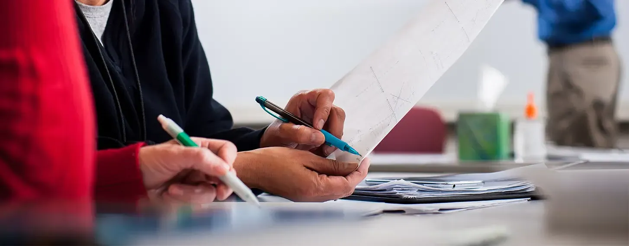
**Question:** What's the camera's distance to the green and white pen at (226, 177)?
**Answer:** 73.6 centimeters, roughly.

**Question:** the white glue bottle at (529, 135) how wide
**Answer:** The white glue bottle at (529, 135): about 6.6 centimeters.

**Question:** Let me know the depth of the teal mechanical pencil at (303, 123).
**Answer:** Looks like 97.6 centimeters.

**Question:** how long the white glue bottle at (529, 135) in real life
**Answer:** Around 14.4 centimeters long.

**Question:** Find the distance between the teal mechanical pencil at (303, 123) and the green and white pen at (226, 177).
**Answer:** My estimate is 25.4 centimeters.

**Question:** Quick question, how long is the teal mechanical pencil at (303, 123)?
**Answer:** Best guess, 14.6 centimeters.

**Question:** How long is the green and white pen at (226, 177), measured along its longest visible side?
**Answer:** Probably 12.6 centimeters.

